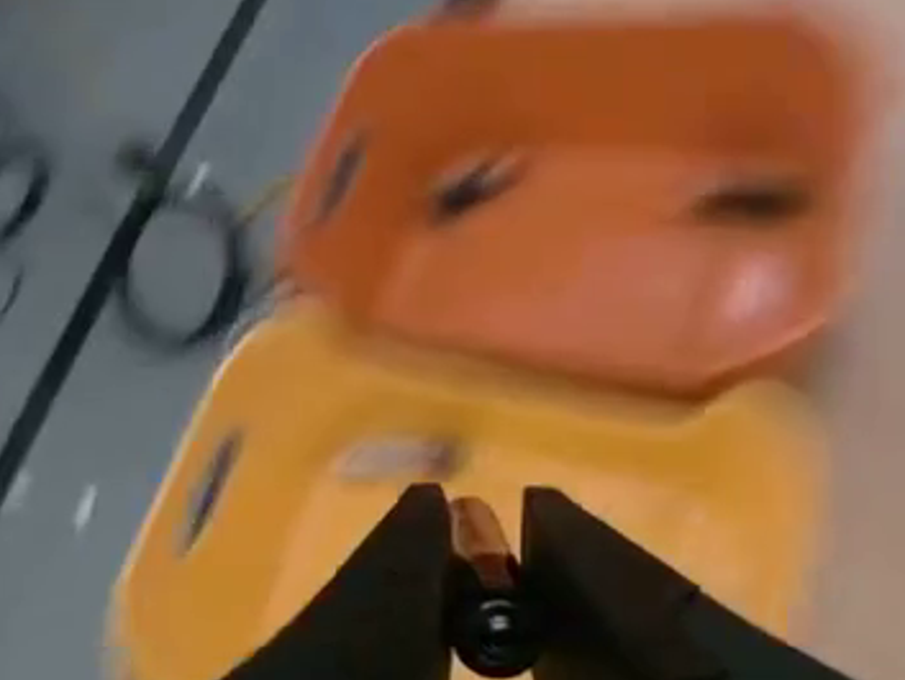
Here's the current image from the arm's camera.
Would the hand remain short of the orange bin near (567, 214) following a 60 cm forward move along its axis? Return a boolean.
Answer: False
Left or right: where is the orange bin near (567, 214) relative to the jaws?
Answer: Right
